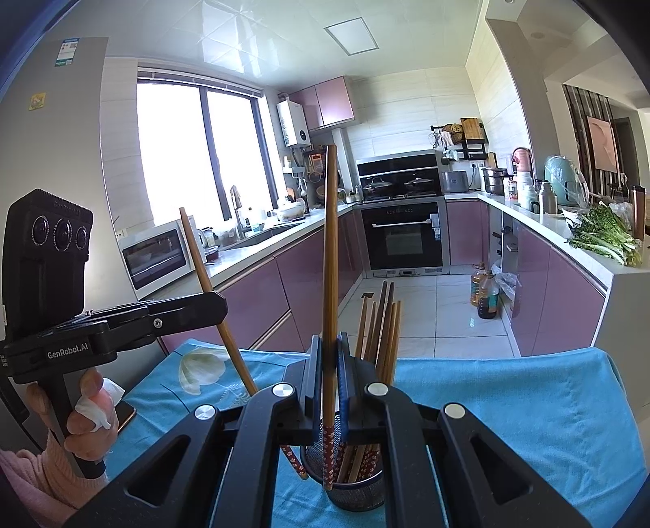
Q1. Of the two, the spot at (x=373, y=376) and the spot at (x=304, y=306), which one is farther back?
A1. The spot at (x=304, y=306).

Q2. Let me know how far beyond the spot at (x=208, y=398) the spot at (x=525, y=219) sits along the viewing direction. I need it in centimetres.
A2. 44 centimetres.

Q3. Quick check: how far is the spot at (x=373, y=376) from the spot at (x=304, y=306), in centimetres?
A3. 136 centimetres.

Q4. Would you say the spot at (x=470, y=186) or the spot at (x=355, y=490) is farther from the camera?
A4. The spot at (x=470, y=186).

Q5. depth of the spot at (x=370, y=244)
I need it in centimetres.
A5. 236 centimetres.

Q6. how far away is the spot at (x=208, y=398) from the spot at (x=470, y=186)
I need it in centimetres.
A6. 267 centimetres.

